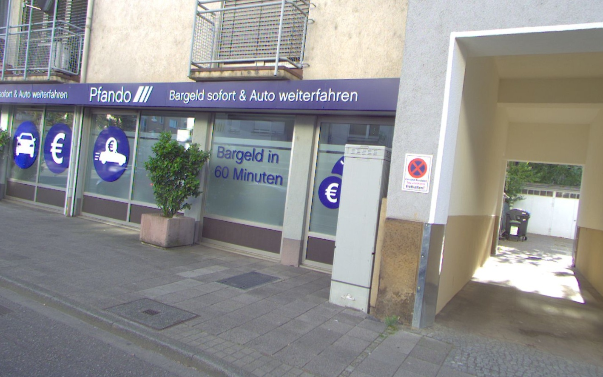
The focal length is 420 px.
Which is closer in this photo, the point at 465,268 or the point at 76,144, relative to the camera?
the point at 465,268

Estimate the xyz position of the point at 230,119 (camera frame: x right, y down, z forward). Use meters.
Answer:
(-1.51, -1.40, 8.98)

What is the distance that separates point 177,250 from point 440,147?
190 inches

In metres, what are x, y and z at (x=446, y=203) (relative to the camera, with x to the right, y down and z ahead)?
(1.62, 0.17, 4.66)

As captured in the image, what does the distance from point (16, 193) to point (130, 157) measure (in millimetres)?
4255

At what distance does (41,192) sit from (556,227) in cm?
2695

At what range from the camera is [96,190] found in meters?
9.64

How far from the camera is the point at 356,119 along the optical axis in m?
6.55

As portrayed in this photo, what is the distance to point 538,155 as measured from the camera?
1308 cm

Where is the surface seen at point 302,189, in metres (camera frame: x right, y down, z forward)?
(0.02, 0.02, 6.90)

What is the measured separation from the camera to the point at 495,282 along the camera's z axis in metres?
8.07

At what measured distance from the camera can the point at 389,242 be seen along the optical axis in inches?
185

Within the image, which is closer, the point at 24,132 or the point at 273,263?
the point at 273,263

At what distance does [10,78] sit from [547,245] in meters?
21.1

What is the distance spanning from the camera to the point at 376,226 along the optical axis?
486cm

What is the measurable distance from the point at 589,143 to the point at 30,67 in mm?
15134

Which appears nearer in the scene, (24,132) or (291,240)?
(291,240)

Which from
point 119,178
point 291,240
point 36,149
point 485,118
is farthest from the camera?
point 36,149

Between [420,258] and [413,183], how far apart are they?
2.62 ft

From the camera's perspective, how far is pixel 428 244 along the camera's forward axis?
4443mm

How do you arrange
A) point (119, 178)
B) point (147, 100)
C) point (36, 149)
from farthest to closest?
point (36, 149), point (119, 178), point (147, 100)

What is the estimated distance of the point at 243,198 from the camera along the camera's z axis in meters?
7.74

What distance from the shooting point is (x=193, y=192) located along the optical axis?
7.43m
